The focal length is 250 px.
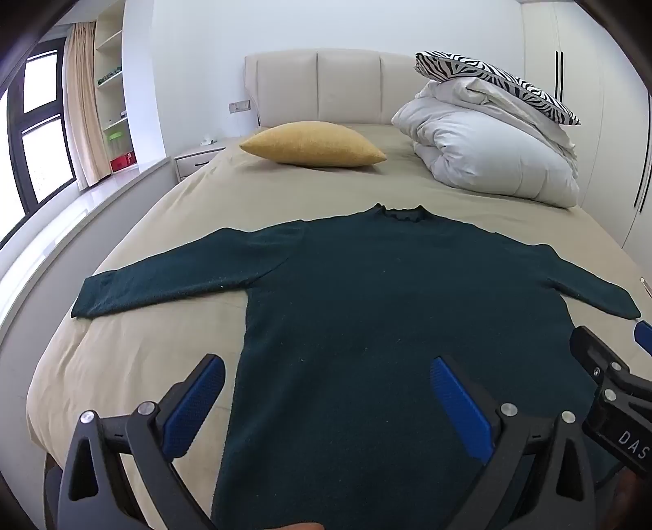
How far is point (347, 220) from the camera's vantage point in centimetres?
41.6

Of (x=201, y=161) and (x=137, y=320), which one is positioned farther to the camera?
(x=201, y=161)

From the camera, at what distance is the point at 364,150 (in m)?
0.610

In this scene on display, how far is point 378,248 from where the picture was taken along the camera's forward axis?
13.96 inches

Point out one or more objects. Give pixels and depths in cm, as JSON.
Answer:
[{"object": "dark green knitted long-sleeved jumper", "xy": [367, 310], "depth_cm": 26.8}, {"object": "bed", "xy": [171, 228], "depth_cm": 41.9}]

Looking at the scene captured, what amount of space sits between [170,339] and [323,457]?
0.203 metres

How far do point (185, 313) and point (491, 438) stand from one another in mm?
307

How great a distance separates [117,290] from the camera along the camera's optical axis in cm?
28.6

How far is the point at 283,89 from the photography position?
126.9 centimetres

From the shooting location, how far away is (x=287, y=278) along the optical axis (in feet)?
1.009

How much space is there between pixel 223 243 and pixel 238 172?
41.0 cm

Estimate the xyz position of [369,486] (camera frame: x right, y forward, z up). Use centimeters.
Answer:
(3.2, 13.8, -15.3)

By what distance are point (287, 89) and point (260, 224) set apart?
1.444 metres

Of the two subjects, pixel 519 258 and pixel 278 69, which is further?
pixel 278 69

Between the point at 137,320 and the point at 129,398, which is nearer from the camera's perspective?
the point at 129,398

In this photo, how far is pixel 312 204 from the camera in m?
0.473

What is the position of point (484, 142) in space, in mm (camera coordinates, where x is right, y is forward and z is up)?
(395, 463, 347)

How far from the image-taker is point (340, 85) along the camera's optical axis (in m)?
1.247
